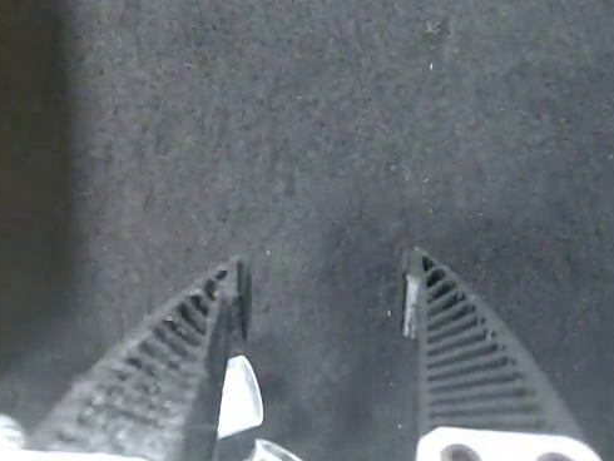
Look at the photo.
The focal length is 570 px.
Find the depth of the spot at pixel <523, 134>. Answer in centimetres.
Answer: 18.2
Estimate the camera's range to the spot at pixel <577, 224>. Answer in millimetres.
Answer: 176
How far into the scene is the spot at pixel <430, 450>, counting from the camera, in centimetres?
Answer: 8.3
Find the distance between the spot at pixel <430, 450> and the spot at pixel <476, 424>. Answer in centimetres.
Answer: 1.3
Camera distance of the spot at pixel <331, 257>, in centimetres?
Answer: 17.4
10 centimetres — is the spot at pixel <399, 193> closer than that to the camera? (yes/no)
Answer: no
